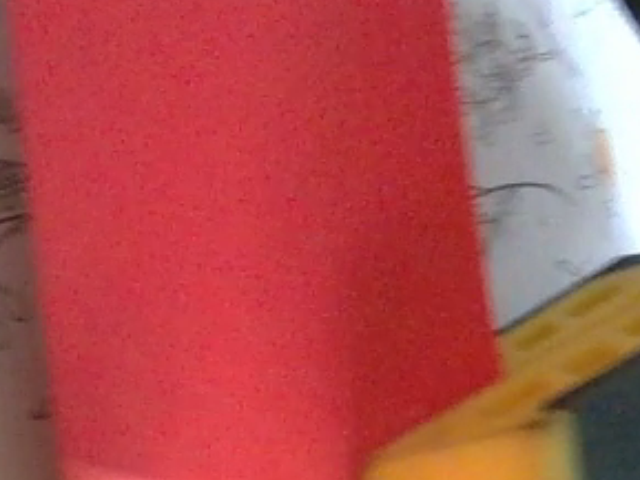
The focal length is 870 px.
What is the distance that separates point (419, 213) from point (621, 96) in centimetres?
12.9

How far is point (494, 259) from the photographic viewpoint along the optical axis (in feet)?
0.642

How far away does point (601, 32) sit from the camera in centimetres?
25.1

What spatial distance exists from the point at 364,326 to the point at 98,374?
0.051 meters

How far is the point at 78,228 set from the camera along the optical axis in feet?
0.354

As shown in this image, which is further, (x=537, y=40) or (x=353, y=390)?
(x=537, y=40)

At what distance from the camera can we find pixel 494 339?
158 mm

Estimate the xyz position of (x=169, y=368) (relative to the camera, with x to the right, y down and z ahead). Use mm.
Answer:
(-21, 18, 116)

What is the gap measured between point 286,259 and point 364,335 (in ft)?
0.068

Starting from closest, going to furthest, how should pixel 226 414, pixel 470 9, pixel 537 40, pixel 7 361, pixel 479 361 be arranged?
pixel 7 361 → pixel 226 414 → pixel 479 361 → pixel 470 9 → pixel 537 40

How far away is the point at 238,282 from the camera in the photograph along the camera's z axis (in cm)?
12.7

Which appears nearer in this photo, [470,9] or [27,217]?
[27,217]

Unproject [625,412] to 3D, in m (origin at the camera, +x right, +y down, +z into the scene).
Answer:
(0.042, 0.024, 0.125)

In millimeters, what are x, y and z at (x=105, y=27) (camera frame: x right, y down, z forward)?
(-28, -28, 113)

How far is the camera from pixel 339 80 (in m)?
0.144

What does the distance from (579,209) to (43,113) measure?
0.530 feet

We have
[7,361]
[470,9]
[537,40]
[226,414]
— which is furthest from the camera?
[537,40]

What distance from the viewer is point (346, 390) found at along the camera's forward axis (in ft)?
0.465

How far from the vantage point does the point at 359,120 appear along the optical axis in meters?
0.147

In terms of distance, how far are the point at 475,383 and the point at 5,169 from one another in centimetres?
9.0

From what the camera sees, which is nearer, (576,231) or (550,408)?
(550,408)

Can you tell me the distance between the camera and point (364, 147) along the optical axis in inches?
5.80
